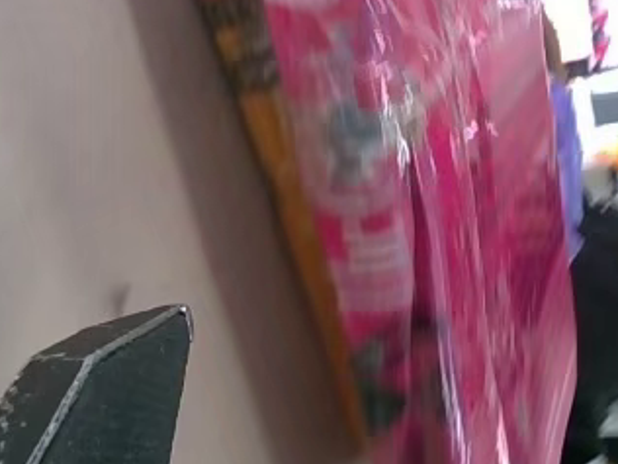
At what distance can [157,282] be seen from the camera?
5.69 inches

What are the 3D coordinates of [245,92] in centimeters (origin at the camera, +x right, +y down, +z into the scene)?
(-1.4, -3.1, 17.8)

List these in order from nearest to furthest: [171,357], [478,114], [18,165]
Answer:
[171,357]
[18,165]
[478,114]

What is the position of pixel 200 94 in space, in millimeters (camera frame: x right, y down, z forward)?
(-22, -29, 168)

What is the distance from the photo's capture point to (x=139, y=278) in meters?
0.141

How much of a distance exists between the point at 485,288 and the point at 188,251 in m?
0.074

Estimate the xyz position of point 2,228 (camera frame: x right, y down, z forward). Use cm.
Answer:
(-4.3, 0.0, 11.5)

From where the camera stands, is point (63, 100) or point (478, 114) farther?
point (478, 114)

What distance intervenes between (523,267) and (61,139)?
0.147 meters

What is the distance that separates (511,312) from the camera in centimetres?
20.9

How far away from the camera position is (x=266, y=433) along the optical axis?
176 millimetres

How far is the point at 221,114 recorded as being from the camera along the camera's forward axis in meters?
0.176

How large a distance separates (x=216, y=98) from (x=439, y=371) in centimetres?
7.6

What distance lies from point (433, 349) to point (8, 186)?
0.084 meters

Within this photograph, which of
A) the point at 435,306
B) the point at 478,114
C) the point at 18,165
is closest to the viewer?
the point at 18,165

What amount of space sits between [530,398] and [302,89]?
128 mm

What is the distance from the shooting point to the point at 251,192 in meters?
0.183

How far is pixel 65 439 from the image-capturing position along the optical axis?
0.067m

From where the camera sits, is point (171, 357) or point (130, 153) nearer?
point (171, 357)

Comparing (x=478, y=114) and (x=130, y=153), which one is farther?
(x=478, y=114)

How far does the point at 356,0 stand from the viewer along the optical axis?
140mm

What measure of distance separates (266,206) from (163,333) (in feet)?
0.330

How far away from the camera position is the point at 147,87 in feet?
0.497
